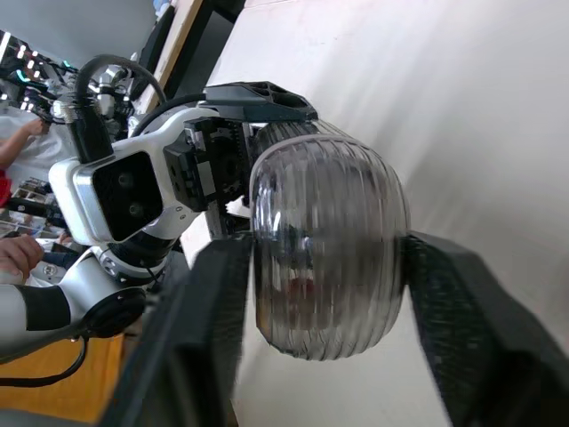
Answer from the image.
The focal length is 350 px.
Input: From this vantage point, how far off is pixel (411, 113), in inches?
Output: around 8.6in
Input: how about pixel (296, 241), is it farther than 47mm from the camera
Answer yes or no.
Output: yes
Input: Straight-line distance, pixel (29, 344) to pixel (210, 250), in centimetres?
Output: around 32.4cm
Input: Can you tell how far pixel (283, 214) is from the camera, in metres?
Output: around 0.089m
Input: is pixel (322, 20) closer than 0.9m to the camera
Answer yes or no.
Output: yes
